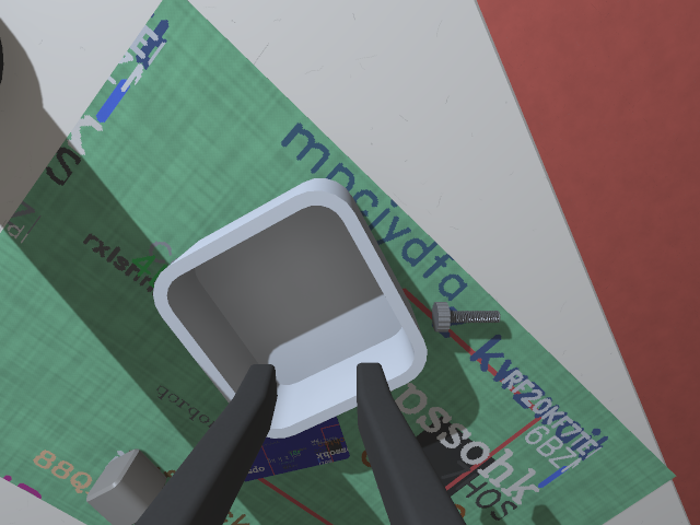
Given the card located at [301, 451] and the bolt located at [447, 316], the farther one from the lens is the card.
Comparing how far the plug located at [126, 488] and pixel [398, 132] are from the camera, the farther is the plug located at [126, 488].
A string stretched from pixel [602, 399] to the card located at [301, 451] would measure 224 mm.
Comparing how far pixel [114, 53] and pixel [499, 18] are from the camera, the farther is pixel [499, 18].
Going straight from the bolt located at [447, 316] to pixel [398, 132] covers 114 mm.
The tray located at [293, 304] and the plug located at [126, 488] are 169 mm apart.
